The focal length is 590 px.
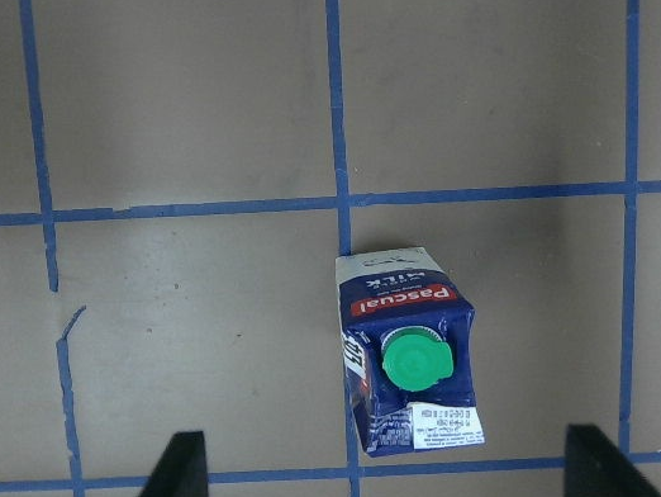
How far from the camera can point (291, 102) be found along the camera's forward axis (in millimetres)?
471

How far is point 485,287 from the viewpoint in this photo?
1.627ft

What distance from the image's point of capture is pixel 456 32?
45.9 cm

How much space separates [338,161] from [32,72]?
255mm

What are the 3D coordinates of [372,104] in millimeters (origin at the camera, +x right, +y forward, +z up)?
(34, 470, 116)

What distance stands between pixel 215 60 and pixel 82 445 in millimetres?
352

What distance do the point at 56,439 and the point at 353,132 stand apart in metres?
0.37

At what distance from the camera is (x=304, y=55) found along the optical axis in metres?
0.46

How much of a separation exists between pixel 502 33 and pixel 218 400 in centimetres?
38.5

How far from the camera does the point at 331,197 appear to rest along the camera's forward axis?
48.4 cm

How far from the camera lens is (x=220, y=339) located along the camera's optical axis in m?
0.51

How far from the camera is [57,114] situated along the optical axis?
0.47 meters

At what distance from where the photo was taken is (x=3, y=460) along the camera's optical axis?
53.0 cm

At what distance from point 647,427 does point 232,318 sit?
1.226 ft

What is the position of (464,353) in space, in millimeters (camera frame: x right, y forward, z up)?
(70, 309, -55)

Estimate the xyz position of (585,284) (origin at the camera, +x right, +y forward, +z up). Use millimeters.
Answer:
(215, 494, -30)

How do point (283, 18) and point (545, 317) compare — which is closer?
point (283, 18)

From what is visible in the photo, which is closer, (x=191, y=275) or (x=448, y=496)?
(x=191, y=275)

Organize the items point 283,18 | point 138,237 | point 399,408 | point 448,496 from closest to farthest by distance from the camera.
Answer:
point 399,408, point 283,18, point 138,237, point 448,496

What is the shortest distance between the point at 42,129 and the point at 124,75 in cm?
8.1

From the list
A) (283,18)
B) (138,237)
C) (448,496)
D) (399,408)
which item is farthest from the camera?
(448,496)

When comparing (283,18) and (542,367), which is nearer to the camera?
(283,18)

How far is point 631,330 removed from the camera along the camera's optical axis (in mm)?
501
